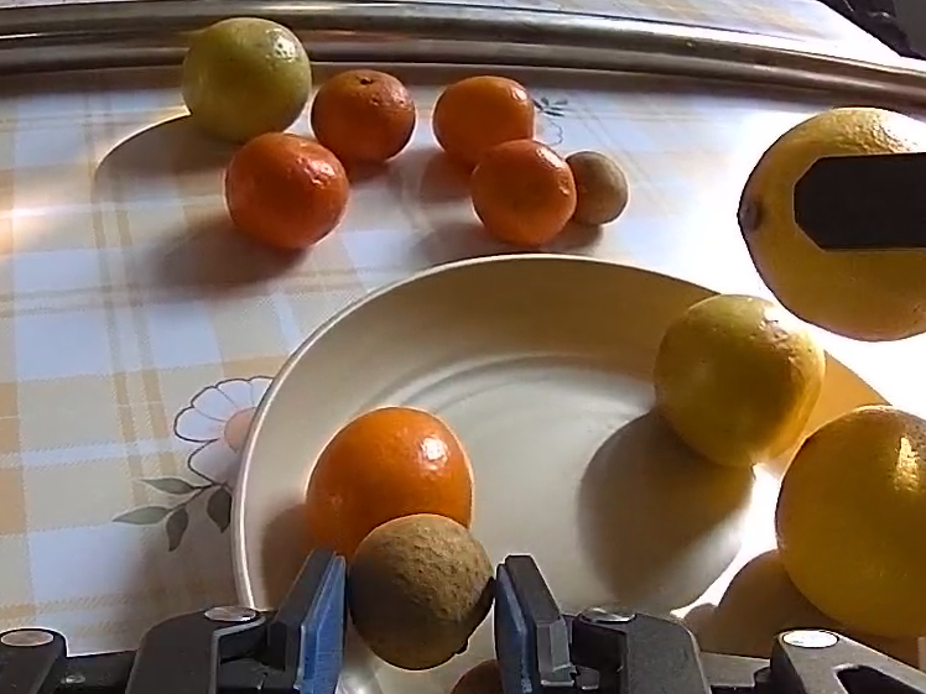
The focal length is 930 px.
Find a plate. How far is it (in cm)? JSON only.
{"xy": [532, 323], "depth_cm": 26.2}
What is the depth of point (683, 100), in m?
0.440
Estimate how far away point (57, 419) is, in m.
0.223
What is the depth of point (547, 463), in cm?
23.8
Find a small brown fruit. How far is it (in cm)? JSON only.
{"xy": [424, 589], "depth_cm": 13.6}
